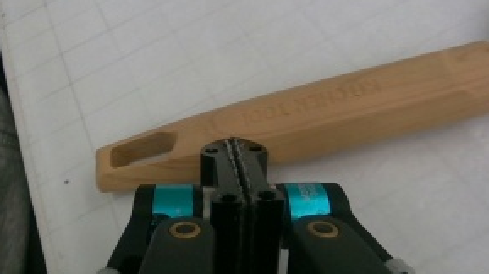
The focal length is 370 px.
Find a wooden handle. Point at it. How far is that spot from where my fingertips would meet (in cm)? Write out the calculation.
Where the fingertips would meet: pixel (222, 178), depth ≈ 11.2 cm
Wooden handle: pixel (408, 95), depth ≈ 10.6 cm
Forward = object depth − fingertip depth = 10.6 − 11.2 = -0.6 cm
Right of the fingertips ≈ 5.4 cm
Down from the fingertips ≈ -2.4 cm
Distance = √(forward² + right² + down²) = √((-0.6)² + 5.4² + (-2.4)²) = 5.9 cm
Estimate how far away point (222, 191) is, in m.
0.076
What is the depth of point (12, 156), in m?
0.216
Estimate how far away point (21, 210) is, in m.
0.208
